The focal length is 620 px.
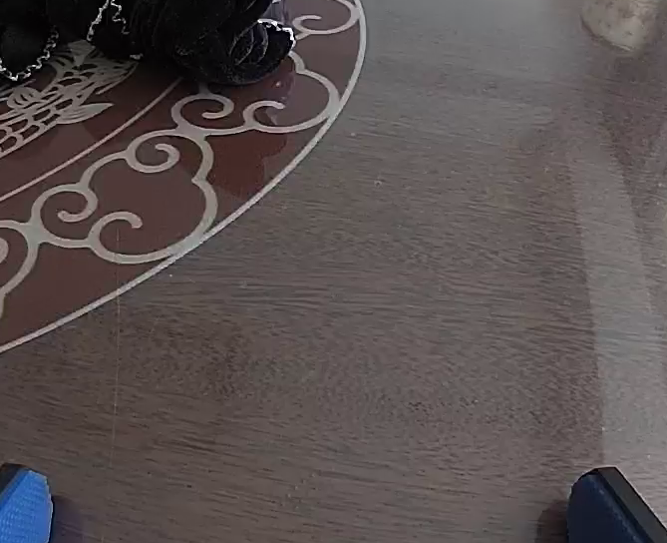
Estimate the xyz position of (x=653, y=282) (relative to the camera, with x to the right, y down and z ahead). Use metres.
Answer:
(0.097, 0.003, 0.168)

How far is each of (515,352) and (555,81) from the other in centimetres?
13.3

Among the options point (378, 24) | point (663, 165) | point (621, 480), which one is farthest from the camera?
point (378, 24)

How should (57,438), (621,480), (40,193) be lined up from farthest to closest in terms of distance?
(40,193), (57,438), (621,480)

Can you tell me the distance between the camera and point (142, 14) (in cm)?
20.0

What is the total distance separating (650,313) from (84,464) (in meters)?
0.156

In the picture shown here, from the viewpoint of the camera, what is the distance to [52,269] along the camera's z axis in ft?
0.530

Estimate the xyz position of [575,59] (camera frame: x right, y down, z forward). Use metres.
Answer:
(0.106, -0.093, 0.243)

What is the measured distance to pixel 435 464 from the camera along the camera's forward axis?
132 mm

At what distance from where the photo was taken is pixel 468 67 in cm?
23.1

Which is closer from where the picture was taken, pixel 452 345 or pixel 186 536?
pixel 186 536

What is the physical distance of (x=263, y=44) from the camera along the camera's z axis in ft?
0.686

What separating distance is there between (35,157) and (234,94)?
0.074 metres

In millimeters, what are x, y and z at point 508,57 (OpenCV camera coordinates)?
(73, -89, 238)

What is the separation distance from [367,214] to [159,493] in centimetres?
9.7

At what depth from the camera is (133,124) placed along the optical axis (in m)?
0.202

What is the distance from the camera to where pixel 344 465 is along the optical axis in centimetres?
13.1

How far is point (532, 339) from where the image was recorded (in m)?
0.154

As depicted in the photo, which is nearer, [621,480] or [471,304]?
[621,480]

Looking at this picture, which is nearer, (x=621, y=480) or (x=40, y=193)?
(x=621, y=480)

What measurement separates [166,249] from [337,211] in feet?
0.165

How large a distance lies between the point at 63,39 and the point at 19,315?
5.41 inches

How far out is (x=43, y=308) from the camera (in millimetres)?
153
